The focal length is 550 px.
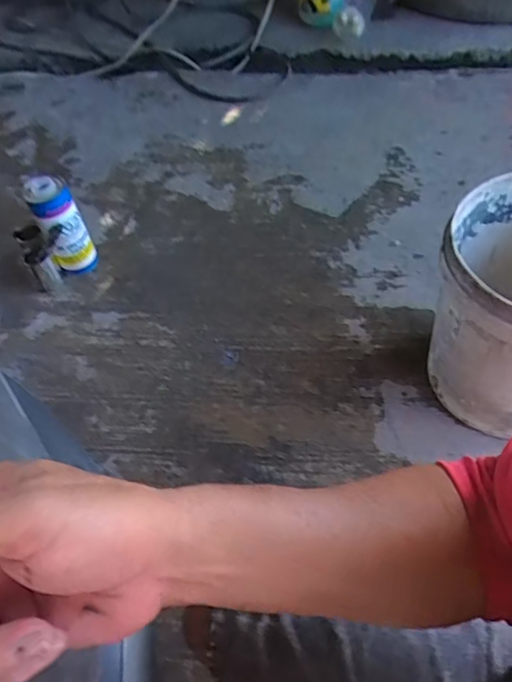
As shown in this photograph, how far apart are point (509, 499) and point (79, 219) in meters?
0.997

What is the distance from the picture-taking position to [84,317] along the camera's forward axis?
1.107 metres

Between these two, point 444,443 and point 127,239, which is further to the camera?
point 127,239

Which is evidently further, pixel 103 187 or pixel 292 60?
pixel 292 60

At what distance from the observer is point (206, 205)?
1264 millimetres

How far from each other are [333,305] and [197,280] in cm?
28.5

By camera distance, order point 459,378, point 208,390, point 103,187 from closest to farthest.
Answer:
1. point 459,378
2. point 208,390
3. point 103,187

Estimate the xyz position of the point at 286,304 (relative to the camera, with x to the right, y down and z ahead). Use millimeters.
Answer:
(60, -71, 1074)

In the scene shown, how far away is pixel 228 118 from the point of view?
56.66 inches

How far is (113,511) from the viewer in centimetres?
23.2

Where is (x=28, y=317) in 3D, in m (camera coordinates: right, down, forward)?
(-0.465, -0.047, 1.121)

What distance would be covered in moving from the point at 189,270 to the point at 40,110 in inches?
30.49

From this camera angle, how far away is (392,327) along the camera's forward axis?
3.344 feet

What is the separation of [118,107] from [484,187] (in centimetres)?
112.1

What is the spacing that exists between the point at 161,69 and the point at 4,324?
96.4 centimetres

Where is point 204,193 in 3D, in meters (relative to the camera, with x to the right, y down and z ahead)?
(-0.122, -0.350, 1.298)

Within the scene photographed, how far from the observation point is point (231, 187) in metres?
1.288

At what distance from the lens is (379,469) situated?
865 mm

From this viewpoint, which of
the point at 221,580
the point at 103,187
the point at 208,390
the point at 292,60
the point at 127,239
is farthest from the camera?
the point at 292,60

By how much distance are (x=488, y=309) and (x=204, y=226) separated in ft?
2.344

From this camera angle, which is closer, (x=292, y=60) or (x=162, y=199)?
(x=162, y=199)

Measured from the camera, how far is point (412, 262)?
1124 mm

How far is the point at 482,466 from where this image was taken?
34.9 cm
